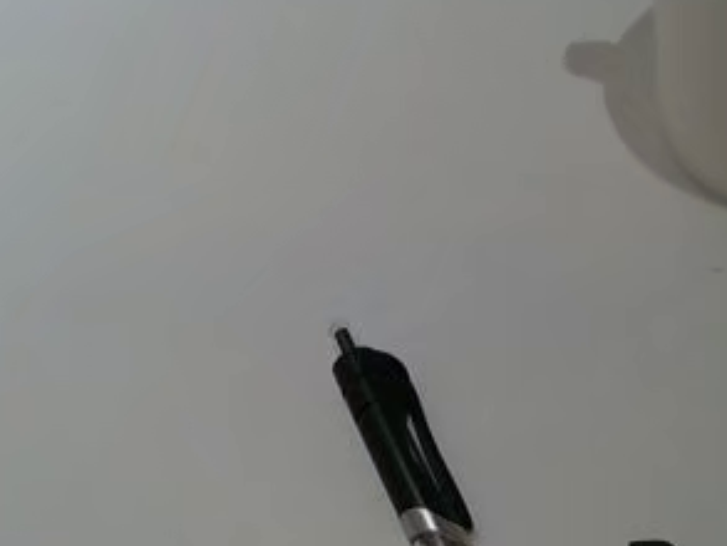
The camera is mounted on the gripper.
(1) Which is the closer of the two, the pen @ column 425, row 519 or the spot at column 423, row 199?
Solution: the pen @ column 425, row 519
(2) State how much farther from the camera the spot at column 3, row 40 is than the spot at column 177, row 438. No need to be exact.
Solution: approximately 10 centimeters
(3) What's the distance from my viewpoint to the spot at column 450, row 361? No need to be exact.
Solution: approximately 23 centimeters
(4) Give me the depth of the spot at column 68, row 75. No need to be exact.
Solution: approximately 31 centimeters
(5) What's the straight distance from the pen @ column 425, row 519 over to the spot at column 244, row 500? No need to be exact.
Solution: approximately 4 centimeters
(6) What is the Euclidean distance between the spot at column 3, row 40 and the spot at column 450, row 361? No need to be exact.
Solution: approximately 20 centimeters
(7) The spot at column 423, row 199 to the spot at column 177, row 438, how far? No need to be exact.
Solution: approximately 9 centimeters
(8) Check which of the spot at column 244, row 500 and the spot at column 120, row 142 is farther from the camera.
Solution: the spot at column 120, row 142
